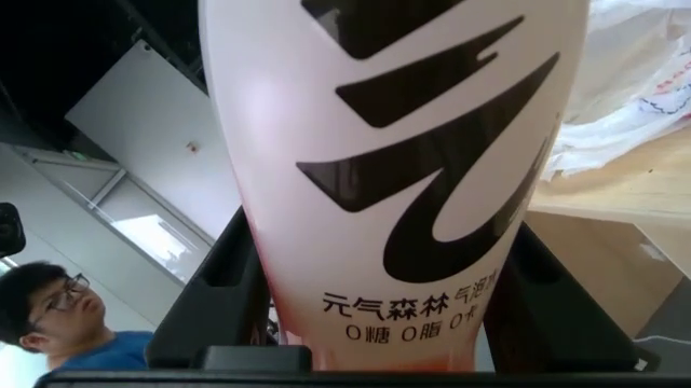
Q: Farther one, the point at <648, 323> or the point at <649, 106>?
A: Of the two, the point at <648, 323> and the point at <649, 106>, the farther is the point at <648, 323>.
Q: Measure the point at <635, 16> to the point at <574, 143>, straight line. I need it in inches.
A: In the real scene, the point at <635, 16> and the point at <574, 143> are separated by 10.3 inches, point to point.
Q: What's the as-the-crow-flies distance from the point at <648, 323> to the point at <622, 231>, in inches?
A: The estimated distance from the point at <622, 231> to the point at <648, 323> is 13.5 inches.
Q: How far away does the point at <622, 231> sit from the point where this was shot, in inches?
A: The camera is separated from the point at <622, 231> by 45.5 inches.
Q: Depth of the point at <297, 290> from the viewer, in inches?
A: The camera sees the point at <297, 290> at a depth of 3.0 inches.
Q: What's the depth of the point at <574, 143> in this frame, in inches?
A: The estimated depth of the point at <574, 143> from the camera is 17.3 inches.
